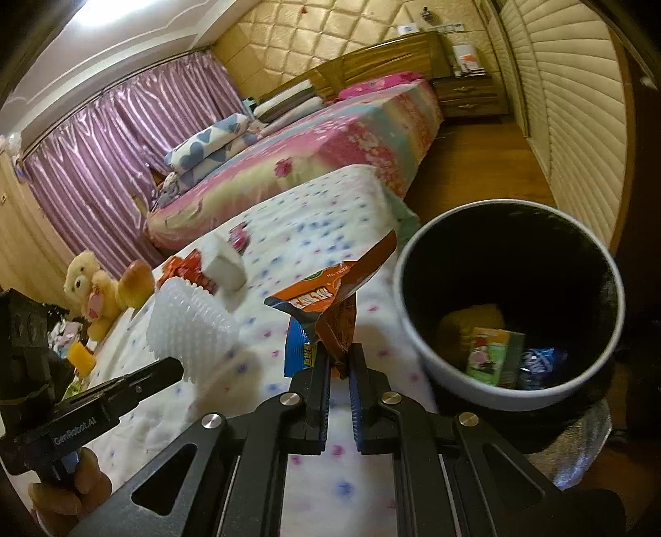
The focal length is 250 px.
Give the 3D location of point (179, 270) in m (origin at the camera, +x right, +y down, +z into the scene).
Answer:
(-0.194, -0.018, 0.277)

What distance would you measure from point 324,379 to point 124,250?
2.72 meters

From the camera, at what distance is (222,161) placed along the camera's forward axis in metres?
1.58

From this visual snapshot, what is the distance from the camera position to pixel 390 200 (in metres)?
0.45

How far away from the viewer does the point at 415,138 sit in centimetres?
105.2

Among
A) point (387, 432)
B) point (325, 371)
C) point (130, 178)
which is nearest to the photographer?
point (387, 432)

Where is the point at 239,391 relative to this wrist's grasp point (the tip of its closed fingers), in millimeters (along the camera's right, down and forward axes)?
(-72, 43, 39)

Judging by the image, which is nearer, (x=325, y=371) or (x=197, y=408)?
(x=325, y=371)

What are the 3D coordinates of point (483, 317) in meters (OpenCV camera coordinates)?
(0.163, 0.036, 0.248)

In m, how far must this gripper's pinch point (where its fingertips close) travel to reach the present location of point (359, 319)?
0.05

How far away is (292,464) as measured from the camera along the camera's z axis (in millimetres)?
117

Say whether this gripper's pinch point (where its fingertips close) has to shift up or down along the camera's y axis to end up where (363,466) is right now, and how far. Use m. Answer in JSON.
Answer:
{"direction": "down", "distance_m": 0.054}

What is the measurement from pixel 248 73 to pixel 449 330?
3.65 meters

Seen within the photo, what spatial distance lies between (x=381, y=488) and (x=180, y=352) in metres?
0.15

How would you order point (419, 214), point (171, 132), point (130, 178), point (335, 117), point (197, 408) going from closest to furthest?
point (197, 408)
point (335, 117)
point (419, 214)
point (130, 178)
point (171, 132)

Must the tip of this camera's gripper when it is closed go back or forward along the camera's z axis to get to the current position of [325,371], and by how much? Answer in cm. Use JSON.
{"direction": "back", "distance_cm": 3.6}

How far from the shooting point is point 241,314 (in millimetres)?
233

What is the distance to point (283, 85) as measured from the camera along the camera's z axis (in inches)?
87.99

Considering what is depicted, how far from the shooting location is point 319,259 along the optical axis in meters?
0.24

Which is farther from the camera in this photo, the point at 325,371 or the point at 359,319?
the point at 359,319

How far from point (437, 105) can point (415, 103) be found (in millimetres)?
555

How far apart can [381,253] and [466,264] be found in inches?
6.63

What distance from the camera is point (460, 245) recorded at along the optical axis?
24.2cm

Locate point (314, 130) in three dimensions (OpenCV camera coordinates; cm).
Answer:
(-7.2, -52.0, 74.8)

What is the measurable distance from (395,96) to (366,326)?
1.32 m

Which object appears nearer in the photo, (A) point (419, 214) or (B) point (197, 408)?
(B) point (197, 408)

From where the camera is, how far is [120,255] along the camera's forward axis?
1.81m
